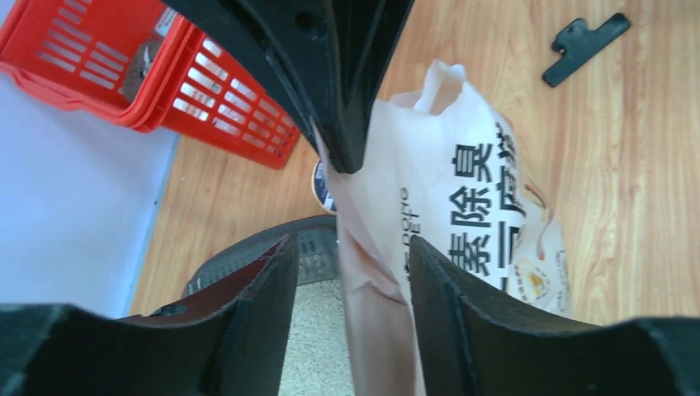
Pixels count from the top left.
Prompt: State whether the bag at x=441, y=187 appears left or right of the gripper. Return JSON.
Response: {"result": "right"}

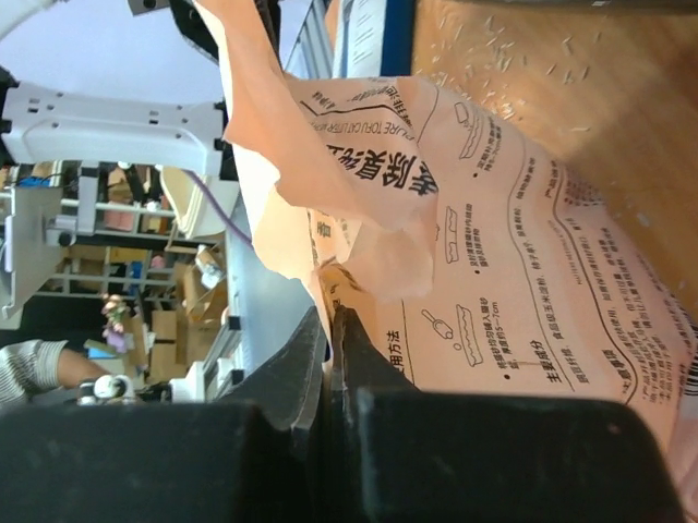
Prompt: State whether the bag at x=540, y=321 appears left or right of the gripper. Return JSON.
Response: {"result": "right"}

